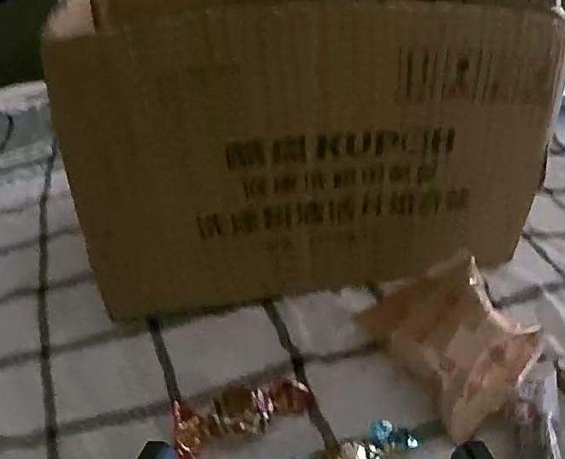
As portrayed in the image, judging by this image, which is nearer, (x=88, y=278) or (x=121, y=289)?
(x=121, y=289)

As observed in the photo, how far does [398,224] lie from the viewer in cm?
25.7

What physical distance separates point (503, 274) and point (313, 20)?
18.7cm

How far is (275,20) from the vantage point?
0.184 meters

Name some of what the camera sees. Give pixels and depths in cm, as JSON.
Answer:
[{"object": "dark packet", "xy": [539, 441], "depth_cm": 18.4}, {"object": "tan bag", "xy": [458, 347], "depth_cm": 20.9}, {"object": "open cardboard box", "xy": [304, 146], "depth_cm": 21.9}, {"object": "red-gold candy", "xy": [240, 407], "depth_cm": 20.2}]

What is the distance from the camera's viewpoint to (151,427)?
21.2cm

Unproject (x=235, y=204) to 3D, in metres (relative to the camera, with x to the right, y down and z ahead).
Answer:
(-0.020, -0.011, 0.231)

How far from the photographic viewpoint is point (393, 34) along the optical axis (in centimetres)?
19.5

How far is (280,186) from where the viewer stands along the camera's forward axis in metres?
0.229

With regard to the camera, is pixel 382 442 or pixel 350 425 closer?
pixel 382 442

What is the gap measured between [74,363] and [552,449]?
22.5 cm

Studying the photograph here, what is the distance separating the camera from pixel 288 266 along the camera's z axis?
26.0cm

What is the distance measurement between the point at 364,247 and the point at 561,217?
176 mm

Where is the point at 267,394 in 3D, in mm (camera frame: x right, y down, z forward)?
(-7, 68, 211)

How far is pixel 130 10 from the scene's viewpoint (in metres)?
0.298

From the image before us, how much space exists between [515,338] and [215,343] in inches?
5.58

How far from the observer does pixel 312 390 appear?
22.5cm

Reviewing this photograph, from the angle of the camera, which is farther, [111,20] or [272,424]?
[111,20]
